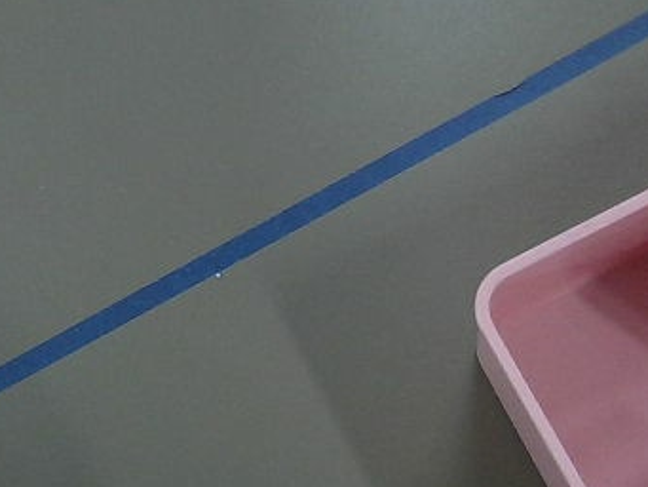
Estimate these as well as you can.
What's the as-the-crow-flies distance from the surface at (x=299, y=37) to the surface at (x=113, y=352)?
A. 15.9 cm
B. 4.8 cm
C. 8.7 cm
A.

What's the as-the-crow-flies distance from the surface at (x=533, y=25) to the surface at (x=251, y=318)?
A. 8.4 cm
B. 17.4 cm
B.

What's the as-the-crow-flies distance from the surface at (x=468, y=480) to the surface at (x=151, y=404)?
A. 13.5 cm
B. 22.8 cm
A.

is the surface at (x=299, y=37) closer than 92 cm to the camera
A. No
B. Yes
B.

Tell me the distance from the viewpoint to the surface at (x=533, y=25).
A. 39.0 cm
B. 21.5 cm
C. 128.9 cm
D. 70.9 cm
A.

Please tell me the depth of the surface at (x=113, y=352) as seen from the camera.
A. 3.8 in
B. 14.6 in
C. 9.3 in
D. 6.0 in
B.

